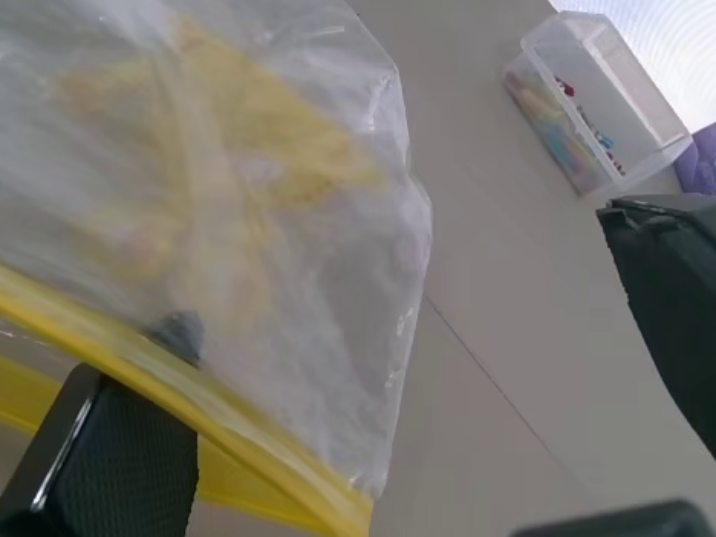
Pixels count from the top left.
* **farther item, the spot at pixel (126, 389) vs the spot at pixel (686, 74):** the spot at pixel (686, 74)
* **the spot at pixel (637, 265) z-depth:** 3.3 in
* **further back: the spot at pixel (606, 0) or the spot at pixel (3, 74):** the spot at pixel (606, 0)
* **the spot at pixel (25, 462) depth (from camera):** 2.6 in
* **camera-to-spot at pixel (155, 409) distance:** 3.1 in
